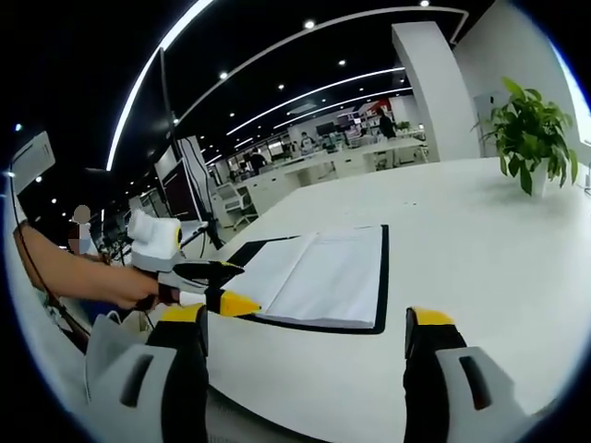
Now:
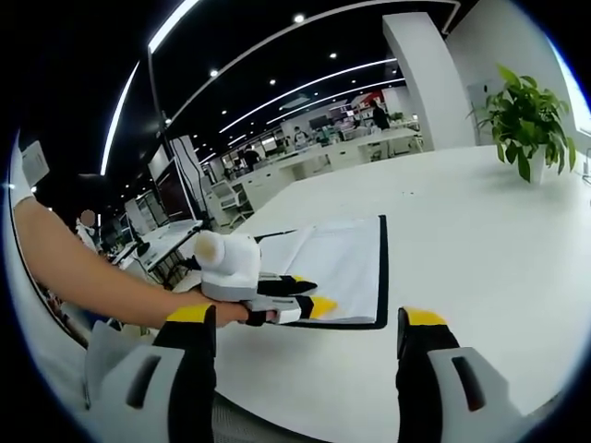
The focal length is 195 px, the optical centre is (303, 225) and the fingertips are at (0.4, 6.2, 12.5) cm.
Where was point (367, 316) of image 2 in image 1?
[366, 321]
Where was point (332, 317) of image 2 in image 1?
[332, 321]
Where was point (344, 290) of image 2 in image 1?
[345, 295]
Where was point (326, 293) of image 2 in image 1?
[326, 298]
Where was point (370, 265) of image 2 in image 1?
[371, 272]
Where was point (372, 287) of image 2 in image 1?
[372, 293]
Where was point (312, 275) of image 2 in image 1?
[314, 280]
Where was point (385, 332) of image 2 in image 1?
[383, 337]
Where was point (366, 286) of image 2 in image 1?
[366, 292]
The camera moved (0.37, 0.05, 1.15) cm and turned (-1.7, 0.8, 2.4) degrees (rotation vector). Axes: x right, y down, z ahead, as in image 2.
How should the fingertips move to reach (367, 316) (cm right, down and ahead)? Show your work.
In image 1: (366, 321)
Lens distortion: too large to triangulate
Depth by eye ≈ 23.0 cm
Right of the camera ≈ 8.5 cm
Down from the camera ≈ 12.0 cm
From the fingertips = (right, down, depth) - fingertips = (8.5, 12.0, 23.0) - (0.4, 6.2, 12.5) = (8.1, 5.8, 10.5) cm
Between the fingers? no
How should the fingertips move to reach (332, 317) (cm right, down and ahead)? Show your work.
In image 1: (332, 321)
Lens distortion: small
Without the rotation = (332, 321) rotated by (1.7, -0.8, -2.4) degrees = (333, 313)
Disparity in y = 313 - 317 = -4 px, too small to triangulate
Depth by eye ≈ 25.2 cm
Right of the camera ≈ 4.2 cm
Down from the camera ≈ 13.0 cm
From the fingertips = (right, down, depth) - fingertips = (4.2, 13.0, 25.2) - (0.4, 6.2, 12.5) = (3.8, 6.8, 12.7) cm
Between the fingers? no
